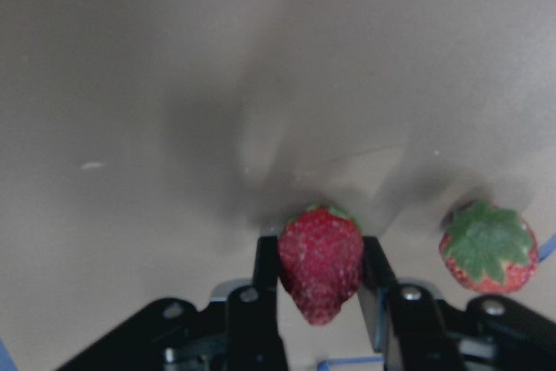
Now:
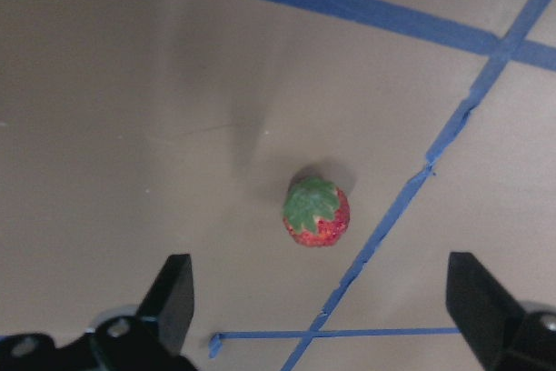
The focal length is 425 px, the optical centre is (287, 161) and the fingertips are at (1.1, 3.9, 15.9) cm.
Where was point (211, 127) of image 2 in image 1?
[365, 151]
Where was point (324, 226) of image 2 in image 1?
[515, 273]
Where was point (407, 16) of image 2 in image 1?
out of view
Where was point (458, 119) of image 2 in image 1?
out of view
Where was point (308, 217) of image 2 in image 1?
[493, 262]
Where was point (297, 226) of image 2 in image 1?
[476, 273]
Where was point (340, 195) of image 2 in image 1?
[528, 229]
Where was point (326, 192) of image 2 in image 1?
[514, 227]
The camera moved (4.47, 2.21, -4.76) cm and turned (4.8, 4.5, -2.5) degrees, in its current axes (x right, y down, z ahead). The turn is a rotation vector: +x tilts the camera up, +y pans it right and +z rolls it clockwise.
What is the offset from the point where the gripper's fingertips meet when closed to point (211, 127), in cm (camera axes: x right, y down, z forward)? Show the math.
Same point in image 1: (365, 151)
Lens distortion: small
With the camera's turn undone = (365, 151) rotated by (-4.8, -4.5, 2.5) degrees = (331, 189)
Parallax in x = 331 − 211 = 120 px
Pixels from centre = 331 − 287 = 44 px
Depth = (focal length × move right − pixels from centre × move ahead) / parallax = (425 × 4.47 − 44 × (-4.76)) / 120 = (1899.75 − (-209.44)) / 120 = 2109.19 / 120 = 17.6 cm
Right of the camera = (x − centre x) × depth / focal length = (211 − 287) × 17.6 / 425 = -3.1 cm
Down from the camera = (y − centre y) × depth / focal length = (127 − 161) × 17.6 / 425 = -1.4 cm
From the fingertips = (right, down, depth) − fingertips = (-3.1, -1.4, 17.6) − (1.1, 3.9, 15.9) = (-4.2, -5.3, 1.7) cm
Is that point where the fingertips would close? no
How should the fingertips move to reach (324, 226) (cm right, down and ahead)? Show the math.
Same point in image 1: (515, 273)
Lens distortion: small
With the camera's turn undone = (515, 273) rotated by (-4.8, -4.5, 2.5) degrees = (473, 316)
Parallax in x = 473 − 324 = 149 px
Pixels from centre = 473 − 287 = 186 px
Depth = (focal length × move right − pixels from centre × move ahead) / parallax = (425 × 4.47 − 186 × (-4.76)) / 149 = (1899.75 − (-885.36)) / 149 = 2785.11 / 149 = 18.7 cm
Right of the camera = (x − centre x) × depth / focal length = (324 − 287) × 18.7 / 425 = 1.6 cm
Down from the camera = (y − centre y) × depth / focal length = (226 − 161) × 18.7 / 425 = 2.9 cm
From the fingertips = (right, down, depth) − fingertips = (1.6, 2.9, 18.7) − (1.1, 3.9, 15.9) = (0.5, -1.0, 2.8) cm
Is that point where the fingertips would close? no
